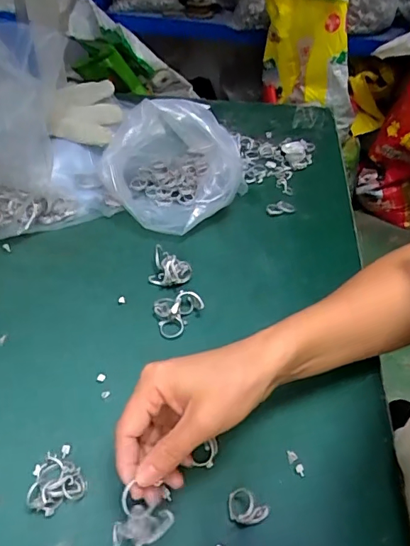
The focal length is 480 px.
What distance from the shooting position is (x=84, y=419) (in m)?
0.384

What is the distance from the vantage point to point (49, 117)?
2.070 feet

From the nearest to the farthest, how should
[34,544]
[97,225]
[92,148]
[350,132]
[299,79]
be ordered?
[34,544]
[97,225]
[92,148]
[299,79]
[350,132]

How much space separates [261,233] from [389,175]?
4.160ft

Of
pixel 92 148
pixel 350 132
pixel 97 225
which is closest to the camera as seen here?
pixel 97 225

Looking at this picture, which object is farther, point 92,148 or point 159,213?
point 92,148

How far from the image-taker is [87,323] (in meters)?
0.461

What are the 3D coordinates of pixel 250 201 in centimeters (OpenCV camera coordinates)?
(5.7, -8.9, 59.2)

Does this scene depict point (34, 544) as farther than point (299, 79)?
No

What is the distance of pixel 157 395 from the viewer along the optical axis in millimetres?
300

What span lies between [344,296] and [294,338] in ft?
0.219

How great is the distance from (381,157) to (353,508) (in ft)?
4.788

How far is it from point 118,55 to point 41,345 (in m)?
1.392

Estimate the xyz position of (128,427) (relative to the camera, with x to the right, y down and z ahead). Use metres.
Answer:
(-0.048, 0.096, 0.301)

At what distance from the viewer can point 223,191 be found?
54.3 centimetres

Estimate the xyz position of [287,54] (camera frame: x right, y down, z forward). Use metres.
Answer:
(0.256, -0.675, 1.454)

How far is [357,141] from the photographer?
1.731 meters

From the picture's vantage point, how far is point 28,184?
560mm

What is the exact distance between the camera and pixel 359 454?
370mm

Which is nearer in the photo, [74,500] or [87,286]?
[74,500]

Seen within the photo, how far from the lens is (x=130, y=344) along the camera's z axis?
43.7 centimetres

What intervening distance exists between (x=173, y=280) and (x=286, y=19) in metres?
1.189

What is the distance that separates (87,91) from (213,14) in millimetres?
1200
